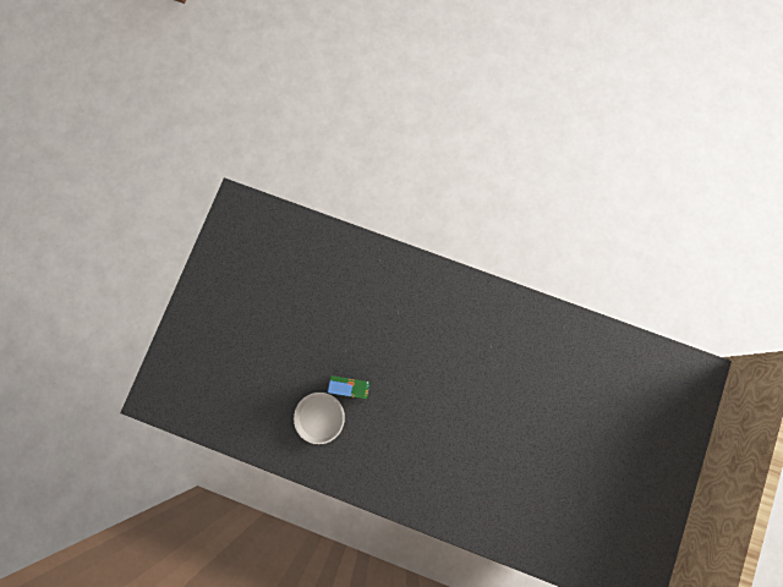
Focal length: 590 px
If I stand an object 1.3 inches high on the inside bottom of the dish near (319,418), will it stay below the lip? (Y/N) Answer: N
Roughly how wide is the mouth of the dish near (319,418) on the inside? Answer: 3.7 inches
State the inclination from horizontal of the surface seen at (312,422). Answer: 0 degrees
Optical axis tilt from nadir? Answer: 9 degrees
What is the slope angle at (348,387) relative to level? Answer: 0 degrees
